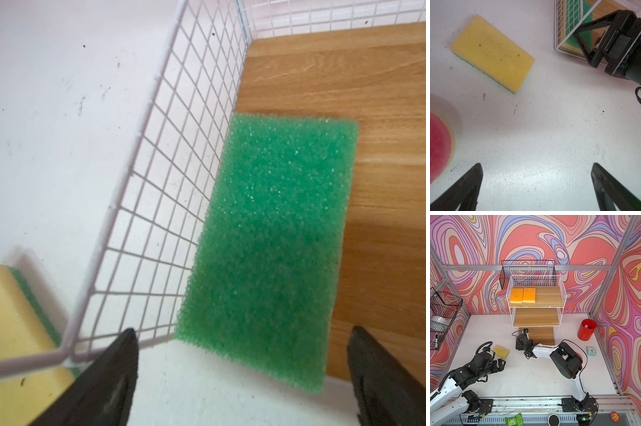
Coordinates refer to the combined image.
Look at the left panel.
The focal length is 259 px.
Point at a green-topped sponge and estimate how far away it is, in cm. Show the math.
Position in the image: (268, 243)
Opposite edges: (200, 237), (341, 257)
Apparent size = √((341 − 200)² + (257 − 237)²) = 142 px
True size ≈ 6.6 cm
Depth = focal length × true size ÷ apparent size = 259 × 6.6 ÷ 142 = 12.0 cm
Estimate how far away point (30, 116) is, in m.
0.264
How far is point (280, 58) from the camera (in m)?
0.181
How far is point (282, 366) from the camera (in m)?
0.106
